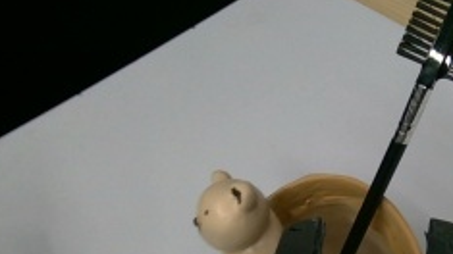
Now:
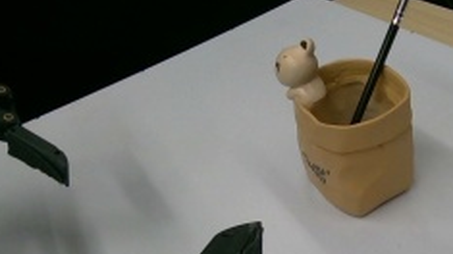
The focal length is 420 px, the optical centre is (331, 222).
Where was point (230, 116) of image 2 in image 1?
[180, 179]
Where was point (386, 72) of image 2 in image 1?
[385, 209]
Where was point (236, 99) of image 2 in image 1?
[189, 148]
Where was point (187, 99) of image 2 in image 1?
[129, 142]
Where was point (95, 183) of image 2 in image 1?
out of view
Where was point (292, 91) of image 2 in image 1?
out of view
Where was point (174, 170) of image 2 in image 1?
out of view
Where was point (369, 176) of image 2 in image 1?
out of view
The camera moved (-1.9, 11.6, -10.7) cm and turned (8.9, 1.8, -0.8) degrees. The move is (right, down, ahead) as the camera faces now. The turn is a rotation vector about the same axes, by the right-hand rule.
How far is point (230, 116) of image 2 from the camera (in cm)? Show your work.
In image 1: (180, 179)
Lens distortion: small
Corrected for the turn = (180, 179) rotated by (-8.9, -1.8, 0.8) degrees = (166, 242)
Disparity in y = 242 - 116 = 126 px
Pixels from centre = 242 - 222 = 20 px
Depth = (focal length * move down - pixels from centre * move ahead) / disparity = (420 * 11.6 - 20 * (-10.7)) / 126 = (4872 - (-214)) / 126 = 5086 / 126 = 40.4 cm
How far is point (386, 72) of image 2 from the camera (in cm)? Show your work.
In image 1: (385, 209)
Lens distortion: small
Corrected for the turn = (385, 209) rotated by (-8.9, -1.8, 0.8) degrees = (372, 275)
Disparity in y = 275 - 72 = 203 px
Pixels from centre = 275 - 222 = 53 px
Depth = (focal length * move down - pixels from centre * move ahead) / disparity = (420 * 11.6 - 53 * (-10.7)) / 203 = (4872 - (-567.1)) / 203 = 5439.1 / 203 = 26.8 cm
